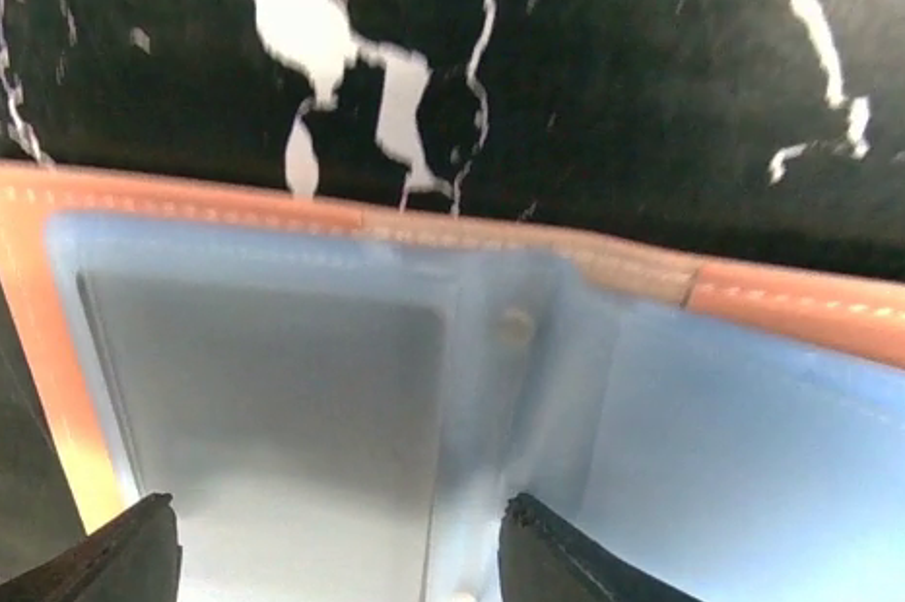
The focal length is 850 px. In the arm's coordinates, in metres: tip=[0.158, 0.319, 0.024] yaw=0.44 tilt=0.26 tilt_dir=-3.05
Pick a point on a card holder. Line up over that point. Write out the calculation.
Card holder: at (348, 385)
Spot straight below the gripper: (345, 484)
Gap right in the image ≈ 0.000 m
Gap up in the image ≈ 0.024 m
Image right, in the arm's axes = (cos(yaw), sin(yaw)) = (cos(0.44), sin(0.44)) = (0.905, 0.426)
Image up, in the arm's axes = (-sin(yaw), cos(yaw)) = (-0.426, 0.905)
Move = gap right * image right + gap up * image up = 0.000 * (0.905, 0.426) + 0.024 * (-0.426, 0.905) = (-0.010, 0.022) m
Goal = tip + move = (0.158, 0.319) + (-0.010, 0.022) = (0.148, 0.341) m
Length of the move = sqrt((-0.010)^2 + 0.022^2) = 0.024 m
Lined up before the move (within 0.02 m)? 0.024 >= 0.02, so no
